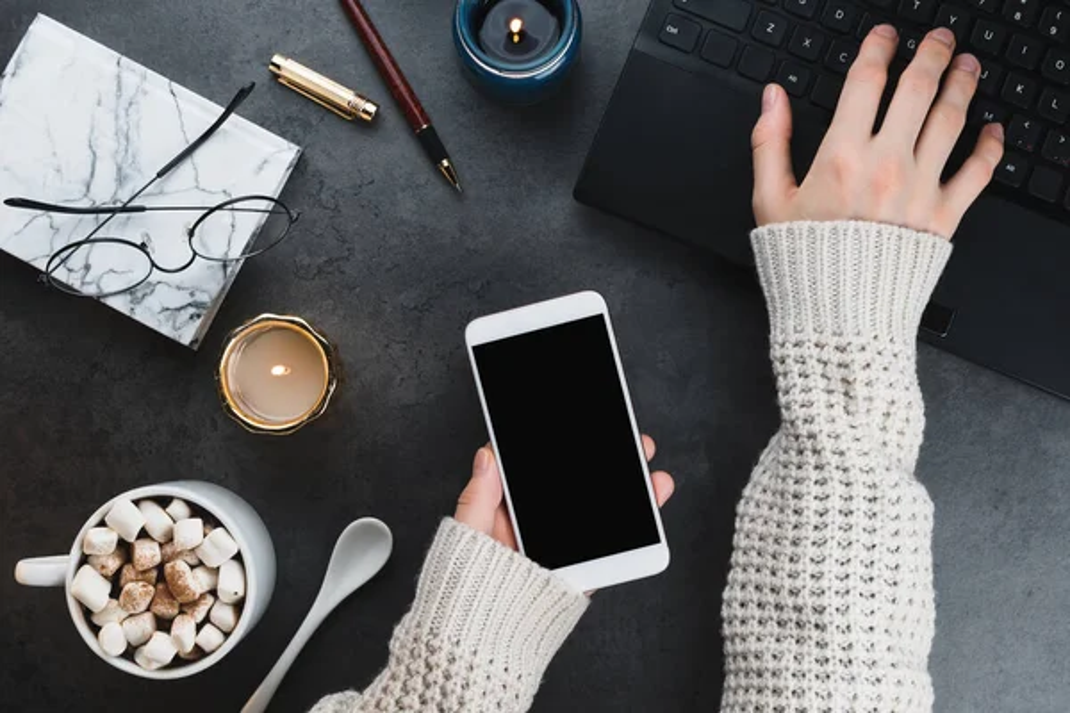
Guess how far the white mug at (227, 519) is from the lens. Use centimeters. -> Approximately 68.7 cm.
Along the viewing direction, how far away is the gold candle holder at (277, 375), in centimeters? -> Approximately 74.2 cm.
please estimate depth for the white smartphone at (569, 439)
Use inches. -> Approximately 28.4 in.
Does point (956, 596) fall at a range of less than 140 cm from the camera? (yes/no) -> Yes.
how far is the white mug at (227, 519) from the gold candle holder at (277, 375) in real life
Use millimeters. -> Approximately 86 mm.
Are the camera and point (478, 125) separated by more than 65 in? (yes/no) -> No.
